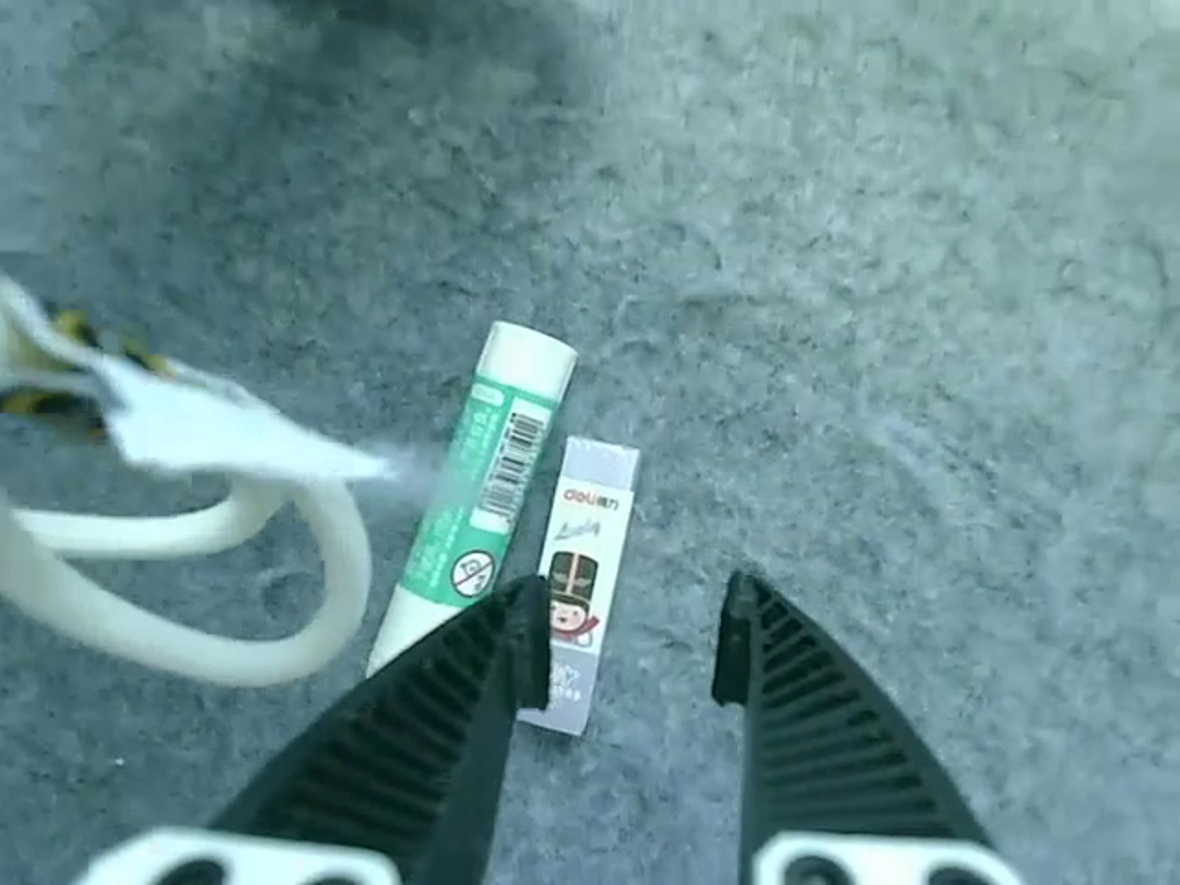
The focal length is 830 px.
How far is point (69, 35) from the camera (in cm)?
20.1
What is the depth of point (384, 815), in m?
0.081
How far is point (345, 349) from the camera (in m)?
0.191
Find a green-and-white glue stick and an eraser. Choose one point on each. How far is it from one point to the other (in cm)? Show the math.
Green-and-white glue stick: at (526, 367), depth ≈ 17.1 cm
Eraser: at (596, 483), depth ≈ 17.1 cm
Difference across the image ≈ 2.8 cm
Depth difference = 17.1 - 17.1 = 0.0 cm
Distance = √(difference across the image² + depth difference²) = √(2.8² + 0.0²) = 2.8 cm
